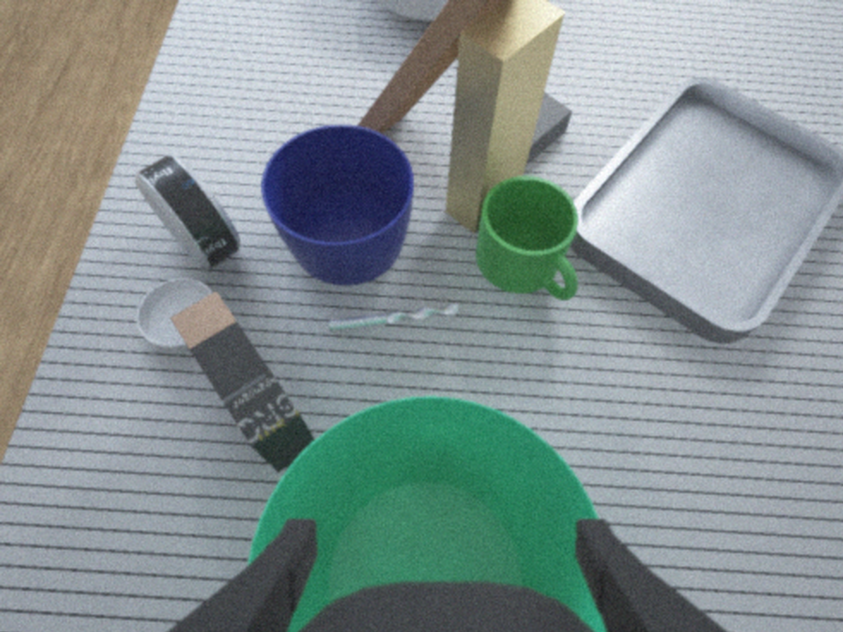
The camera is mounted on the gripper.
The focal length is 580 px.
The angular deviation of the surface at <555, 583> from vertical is 13 deg.
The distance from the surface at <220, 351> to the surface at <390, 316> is 13.6 centimeters.
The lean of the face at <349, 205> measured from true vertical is 90 deg.
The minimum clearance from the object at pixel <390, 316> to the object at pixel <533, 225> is 3.7 centimeters.
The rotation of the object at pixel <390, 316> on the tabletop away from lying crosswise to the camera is 9 deg.
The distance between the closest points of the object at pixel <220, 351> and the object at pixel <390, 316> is 5.4 centimeters.
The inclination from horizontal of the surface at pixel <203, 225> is 57 deg.
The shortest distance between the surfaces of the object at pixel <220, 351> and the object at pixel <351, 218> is 6.4 centimeters.
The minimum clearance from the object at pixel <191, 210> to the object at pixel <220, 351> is 5.1 centimeters.
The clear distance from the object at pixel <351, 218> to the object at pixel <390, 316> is 3.0 centimeters.
